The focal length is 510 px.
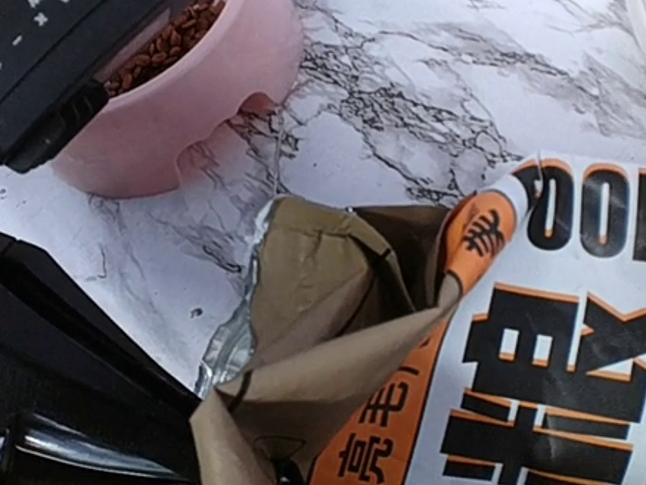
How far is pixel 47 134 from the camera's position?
0.255 ft

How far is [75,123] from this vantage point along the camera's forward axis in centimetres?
8.7

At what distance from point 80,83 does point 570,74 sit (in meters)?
0.229

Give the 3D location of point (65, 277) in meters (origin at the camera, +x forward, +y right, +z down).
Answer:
(0.112, -0.062, 0.009)

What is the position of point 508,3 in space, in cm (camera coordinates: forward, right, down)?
(24.2, 10.2, -12.6)

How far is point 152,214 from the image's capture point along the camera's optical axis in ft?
0.753

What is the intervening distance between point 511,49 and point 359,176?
0.105 metres

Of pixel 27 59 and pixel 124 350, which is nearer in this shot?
pixel 27 59

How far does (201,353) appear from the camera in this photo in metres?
0.205

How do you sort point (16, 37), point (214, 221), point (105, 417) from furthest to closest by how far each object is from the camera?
1. point (214, 221)
2. point (105, 417)
3. point (16, 37)

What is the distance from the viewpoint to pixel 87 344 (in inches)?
4.14

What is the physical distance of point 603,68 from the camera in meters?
0.222

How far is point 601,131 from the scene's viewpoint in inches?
8.36

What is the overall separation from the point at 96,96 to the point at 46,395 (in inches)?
2.31

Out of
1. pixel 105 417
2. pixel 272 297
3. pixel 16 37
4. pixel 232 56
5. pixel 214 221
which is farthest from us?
pixel 214 221

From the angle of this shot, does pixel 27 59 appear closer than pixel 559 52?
Yes

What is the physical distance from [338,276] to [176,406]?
0.050 m

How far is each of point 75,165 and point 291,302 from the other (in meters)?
0.163

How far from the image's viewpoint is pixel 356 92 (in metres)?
0.235

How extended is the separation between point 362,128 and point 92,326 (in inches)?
6.23

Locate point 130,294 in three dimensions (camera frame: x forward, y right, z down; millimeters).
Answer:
(218, -87, 24)

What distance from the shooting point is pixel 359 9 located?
252mm

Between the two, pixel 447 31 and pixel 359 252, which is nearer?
pixel 359 252
